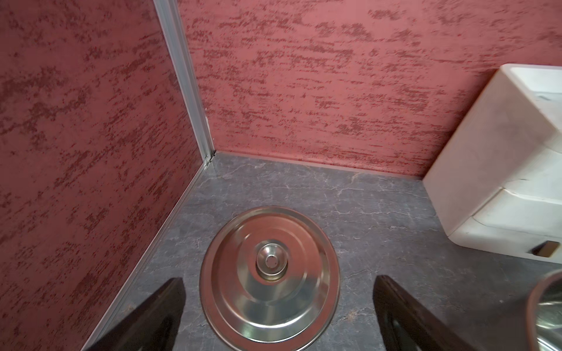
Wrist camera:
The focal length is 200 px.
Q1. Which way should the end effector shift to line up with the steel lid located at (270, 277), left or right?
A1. Left.

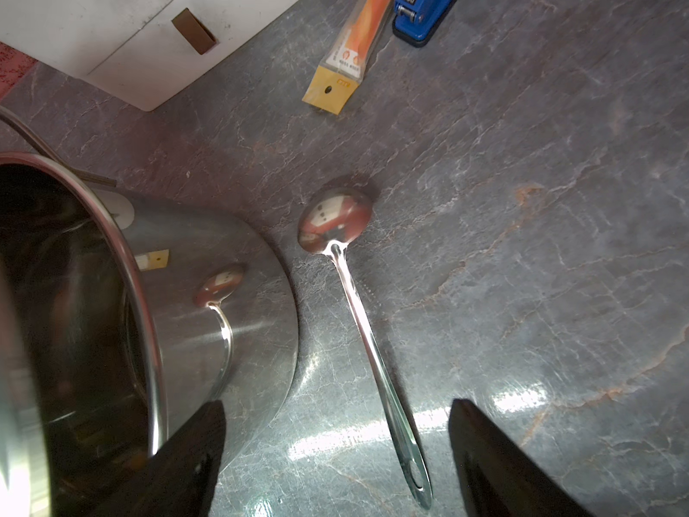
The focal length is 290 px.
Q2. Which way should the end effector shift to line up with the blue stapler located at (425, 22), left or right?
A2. Right.

